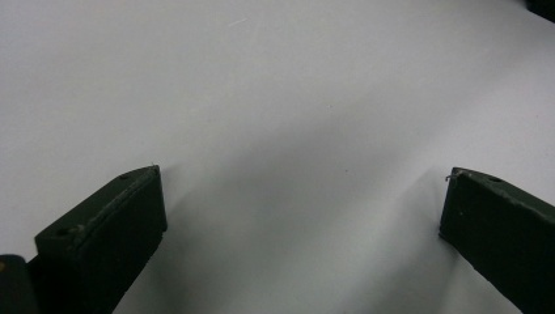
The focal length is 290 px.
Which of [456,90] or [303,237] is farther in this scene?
[456,90]

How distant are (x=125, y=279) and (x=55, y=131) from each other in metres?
0.087

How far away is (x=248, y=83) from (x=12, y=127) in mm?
102

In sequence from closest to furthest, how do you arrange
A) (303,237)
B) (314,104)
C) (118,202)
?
(118,202) < (303,237) < (314,104)

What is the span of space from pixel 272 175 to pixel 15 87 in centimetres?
12.6

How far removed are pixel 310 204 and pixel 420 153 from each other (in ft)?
0.165

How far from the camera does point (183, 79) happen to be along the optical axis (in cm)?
13.0

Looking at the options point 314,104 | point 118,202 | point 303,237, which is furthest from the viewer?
point 314,104

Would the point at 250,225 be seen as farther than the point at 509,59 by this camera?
No

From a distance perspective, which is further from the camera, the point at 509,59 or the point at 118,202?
the point at 509,59

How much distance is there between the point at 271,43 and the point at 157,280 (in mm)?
112

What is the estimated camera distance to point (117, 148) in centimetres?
11.6

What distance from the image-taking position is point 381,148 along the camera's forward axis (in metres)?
0.116

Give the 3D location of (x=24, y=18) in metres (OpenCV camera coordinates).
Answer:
(-0.131, -0.071, 0.146)

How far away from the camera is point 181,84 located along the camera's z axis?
12.9 centimetres

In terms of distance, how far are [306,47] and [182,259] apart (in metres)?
0.108

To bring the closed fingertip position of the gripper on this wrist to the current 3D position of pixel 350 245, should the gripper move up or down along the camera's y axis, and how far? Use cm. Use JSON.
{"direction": "down", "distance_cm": 2.4}

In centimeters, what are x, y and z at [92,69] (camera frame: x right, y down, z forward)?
(-8.7, -4.1, 13.3)

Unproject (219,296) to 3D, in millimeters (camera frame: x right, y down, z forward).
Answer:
(-19, 46, 94)

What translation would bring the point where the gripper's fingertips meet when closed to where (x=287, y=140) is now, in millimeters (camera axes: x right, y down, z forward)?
(-6, -14, 4)

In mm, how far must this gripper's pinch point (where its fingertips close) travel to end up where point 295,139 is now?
16

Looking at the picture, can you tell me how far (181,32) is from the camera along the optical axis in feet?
0.466

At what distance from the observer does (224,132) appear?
11.9 centimetres

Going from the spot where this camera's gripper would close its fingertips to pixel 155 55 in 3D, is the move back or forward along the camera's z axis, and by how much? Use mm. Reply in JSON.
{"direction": "forward", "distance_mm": 22}

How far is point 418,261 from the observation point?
99 millimetres

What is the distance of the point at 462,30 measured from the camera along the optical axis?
142mm

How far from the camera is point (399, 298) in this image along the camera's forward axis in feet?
0.308
